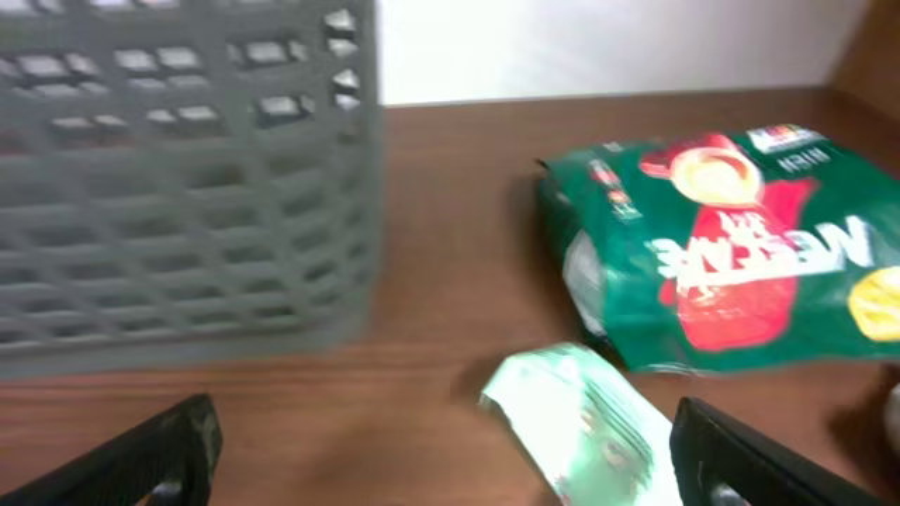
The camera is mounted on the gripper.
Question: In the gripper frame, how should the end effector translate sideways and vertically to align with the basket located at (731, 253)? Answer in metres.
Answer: right: 0.171, then down: 0.043

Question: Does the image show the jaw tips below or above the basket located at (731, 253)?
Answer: below

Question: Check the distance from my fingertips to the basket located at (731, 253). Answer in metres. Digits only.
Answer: 0.250

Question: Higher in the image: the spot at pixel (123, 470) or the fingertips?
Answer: the fingertips

